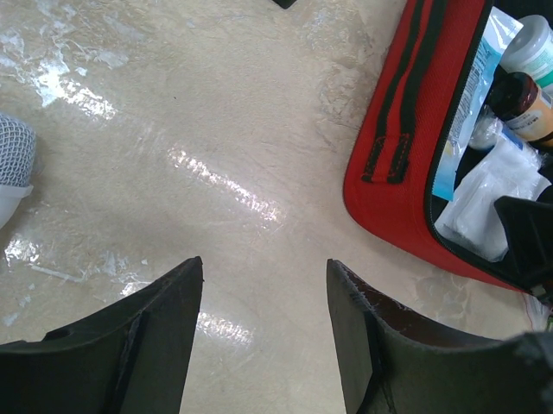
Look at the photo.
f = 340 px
**Kindly provide the distance between point (41, 259) and point (394, 90). In mm, please. Leave out the unit.**
254

**When you look at this picture and think about how far things are from the camera, which would you say is nearer, point (119, 372) or point (283, 128)?**
point (119, 372)

**In terms of distance from the camera, by what margin does point (394, 90) exceed point (79, 260) in mm? Leave out the unit.**
50

**How far from the camera would you say point (226, 388) is in mm? Leave out the unit.**
247

**Tell me the distance from the viewpoint to point (439, 98). In mm, please. Leave out the unit.**
212

**Can you estimate how far point (226, 388) is from point (283, 128) in mm? Leave out the unit.**
196

**Less than 400 millimeters from the camera: is that where point (41, 259) is?**
Yep.

**Between point (439, 98) and point (79, 260), how far is it in mm? Leave out the unit.**
241

